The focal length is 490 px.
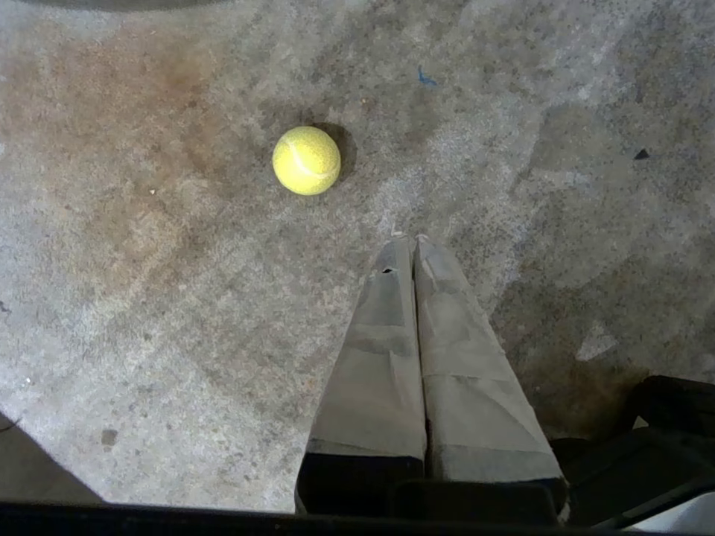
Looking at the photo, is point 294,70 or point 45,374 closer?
point 294,70

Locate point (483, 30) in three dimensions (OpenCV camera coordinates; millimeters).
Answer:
(128, -240, 486)

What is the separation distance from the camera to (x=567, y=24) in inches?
18.98

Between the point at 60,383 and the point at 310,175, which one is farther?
the point at 60,383

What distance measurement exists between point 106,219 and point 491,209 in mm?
419

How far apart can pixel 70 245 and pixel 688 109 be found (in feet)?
2.225

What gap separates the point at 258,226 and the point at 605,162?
0.376 meters

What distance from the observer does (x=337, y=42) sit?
19.37 inches

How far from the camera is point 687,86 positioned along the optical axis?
48.8 cm

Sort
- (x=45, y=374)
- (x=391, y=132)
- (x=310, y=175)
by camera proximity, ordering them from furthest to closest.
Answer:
(x=45, y=374)
(x=391, y=132)
(x=310, y=175)

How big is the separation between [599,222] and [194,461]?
542 mm

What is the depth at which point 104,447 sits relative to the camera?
1.894ft

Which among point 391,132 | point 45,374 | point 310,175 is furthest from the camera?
point 45,374

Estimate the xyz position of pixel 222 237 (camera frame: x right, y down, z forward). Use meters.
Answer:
(-0.148, -0.034, 0.529)

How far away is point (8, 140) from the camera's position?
0.519 meters

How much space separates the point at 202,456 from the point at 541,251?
46.1cm

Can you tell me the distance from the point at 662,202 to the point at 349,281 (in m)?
0.347

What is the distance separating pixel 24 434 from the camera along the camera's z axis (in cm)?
57.7

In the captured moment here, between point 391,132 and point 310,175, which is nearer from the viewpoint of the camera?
point 310,175

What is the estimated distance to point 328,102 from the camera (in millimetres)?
502

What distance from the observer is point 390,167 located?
51.1cm

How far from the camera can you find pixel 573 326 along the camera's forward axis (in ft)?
1.755

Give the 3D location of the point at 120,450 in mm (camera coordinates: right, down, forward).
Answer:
(-286, 221, 578)
